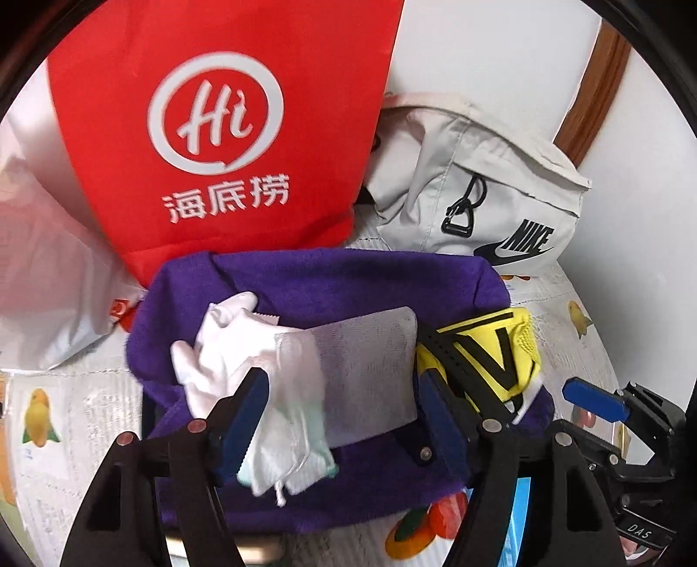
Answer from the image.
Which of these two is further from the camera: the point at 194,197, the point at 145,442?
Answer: The point at 194,197 lies farther out.
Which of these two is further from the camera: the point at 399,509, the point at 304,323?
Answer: The point at 304,323 lies farther out.
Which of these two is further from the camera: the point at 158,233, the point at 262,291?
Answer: The point at 262,291 lies farther out.
